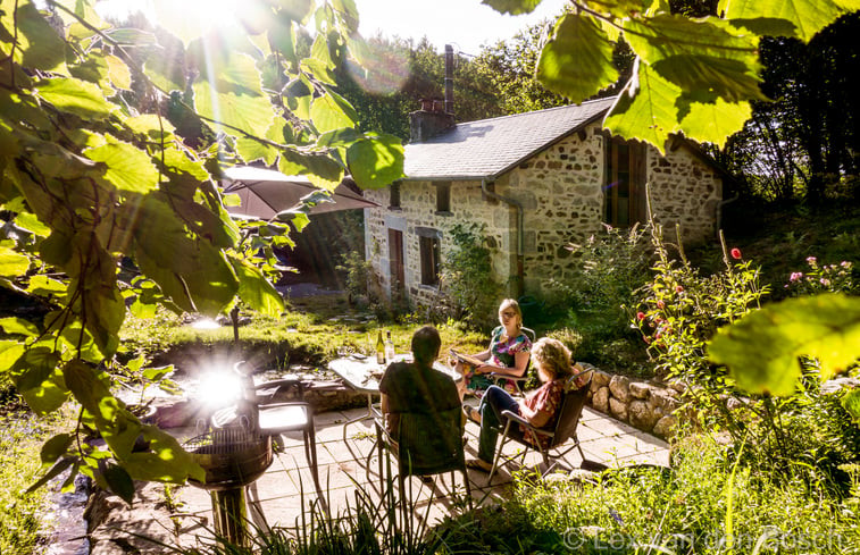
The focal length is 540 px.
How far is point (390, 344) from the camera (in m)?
5.582
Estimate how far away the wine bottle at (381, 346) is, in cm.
560.9
